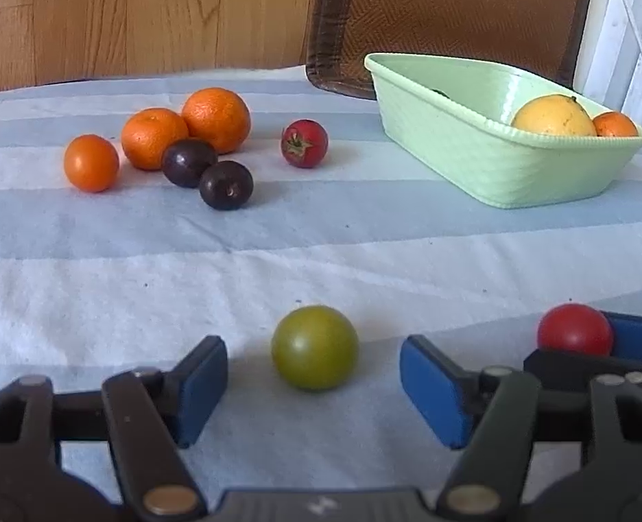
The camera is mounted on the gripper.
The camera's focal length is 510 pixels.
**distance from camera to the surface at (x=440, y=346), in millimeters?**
191

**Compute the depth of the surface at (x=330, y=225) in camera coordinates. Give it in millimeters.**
250

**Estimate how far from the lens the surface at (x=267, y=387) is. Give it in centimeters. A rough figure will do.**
16

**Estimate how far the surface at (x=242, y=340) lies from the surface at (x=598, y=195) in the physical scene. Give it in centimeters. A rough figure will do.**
29

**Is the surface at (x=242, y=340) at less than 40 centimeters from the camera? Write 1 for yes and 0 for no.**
1

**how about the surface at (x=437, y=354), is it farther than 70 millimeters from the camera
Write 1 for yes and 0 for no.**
1

